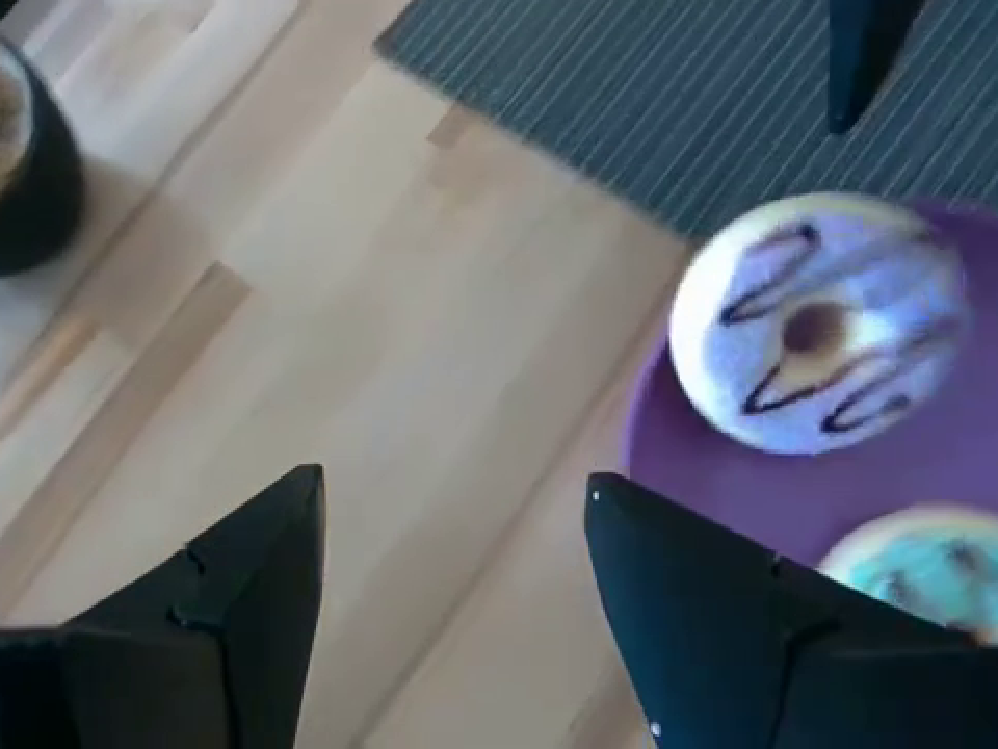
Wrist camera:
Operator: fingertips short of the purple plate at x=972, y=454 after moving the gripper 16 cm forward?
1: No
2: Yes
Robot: 1
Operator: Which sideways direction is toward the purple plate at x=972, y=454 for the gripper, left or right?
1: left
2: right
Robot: 2
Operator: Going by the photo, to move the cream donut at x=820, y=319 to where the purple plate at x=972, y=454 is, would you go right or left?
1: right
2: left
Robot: 1
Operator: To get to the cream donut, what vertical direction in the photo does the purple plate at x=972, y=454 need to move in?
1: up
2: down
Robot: 1
